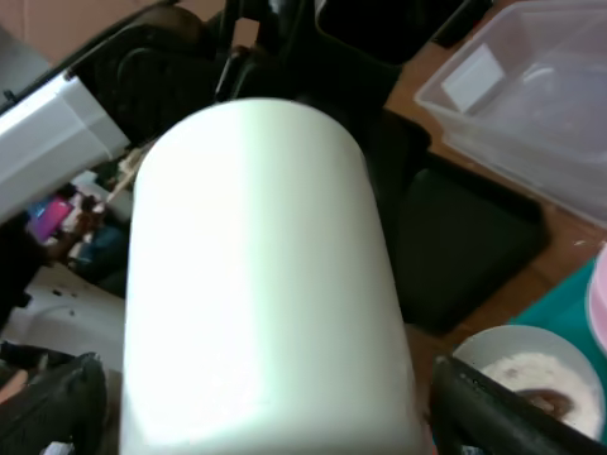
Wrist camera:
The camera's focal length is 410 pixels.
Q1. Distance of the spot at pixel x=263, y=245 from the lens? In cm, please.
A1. approximately 8.2 centimeters

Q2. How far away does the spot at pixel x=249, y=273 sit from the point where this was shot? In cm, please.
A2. approximately 7.8 centimeters

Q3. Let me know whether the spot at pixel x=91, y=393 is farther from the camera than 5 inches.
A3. no

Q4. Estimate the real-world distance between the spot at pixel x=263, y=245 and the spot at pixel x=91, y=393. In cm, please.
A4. approximately 4.9 centimeters

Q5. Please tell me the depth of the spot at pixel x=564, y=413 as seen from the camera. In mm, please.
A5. approximately 340 millimeters

